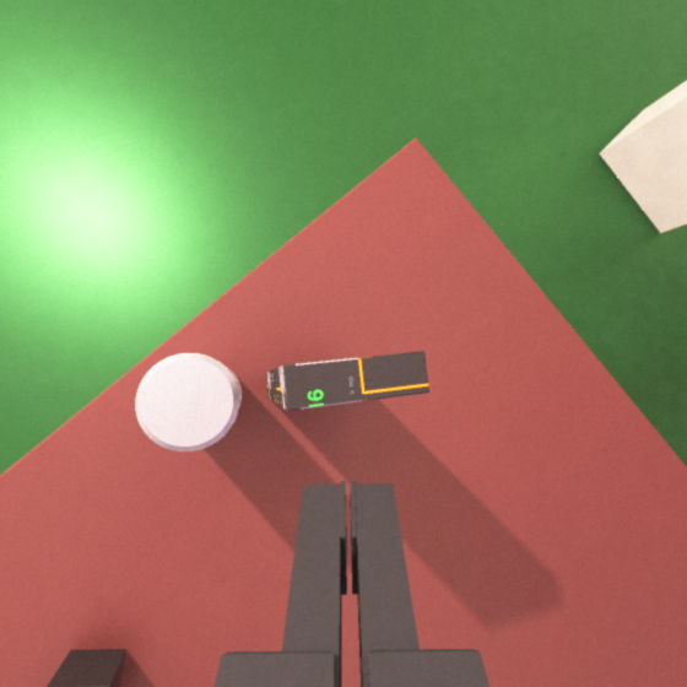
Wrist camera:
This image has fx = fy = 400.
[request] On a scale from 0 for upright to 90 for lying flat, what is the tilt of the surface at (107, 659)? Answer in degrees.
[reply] 0
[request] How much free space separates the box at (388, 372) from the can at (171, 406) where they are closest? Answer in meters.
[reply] 0.025
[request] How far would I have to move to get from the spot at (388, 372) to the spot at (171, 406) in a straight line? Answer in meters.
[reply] 0.146
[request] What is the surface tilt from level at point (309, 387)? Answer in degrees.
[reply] 0
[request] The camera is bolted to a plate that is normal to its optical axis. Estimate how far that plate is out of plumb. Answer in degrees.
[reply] 75
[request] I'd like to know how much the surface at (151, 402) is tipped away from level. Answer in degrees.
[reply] 0
